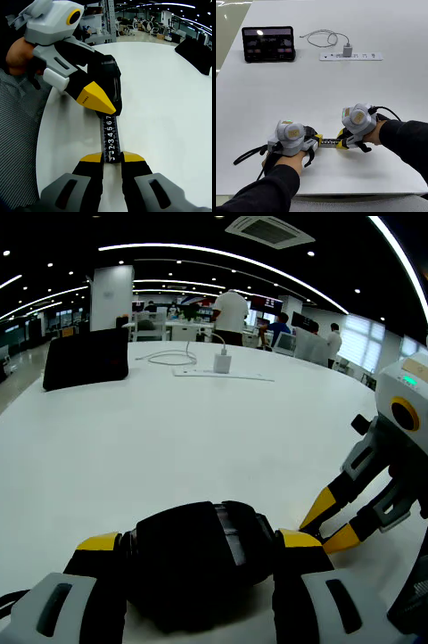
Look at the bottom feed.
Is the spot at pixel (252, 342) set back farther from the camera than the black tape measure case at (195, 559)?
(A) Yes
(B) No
(A)
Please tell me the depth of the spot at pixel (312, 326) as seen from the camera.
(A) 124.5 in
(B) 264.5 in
(A)
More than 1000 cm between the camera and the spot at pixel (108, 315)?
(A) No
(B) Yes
(A)
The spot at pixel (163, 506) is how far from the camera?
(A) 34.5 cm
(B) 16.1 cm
(B)
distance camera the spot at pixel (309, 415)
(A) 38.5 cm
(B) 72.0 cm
(A)
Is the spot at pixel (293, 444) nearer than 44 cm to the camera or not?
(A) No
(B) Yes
(B)
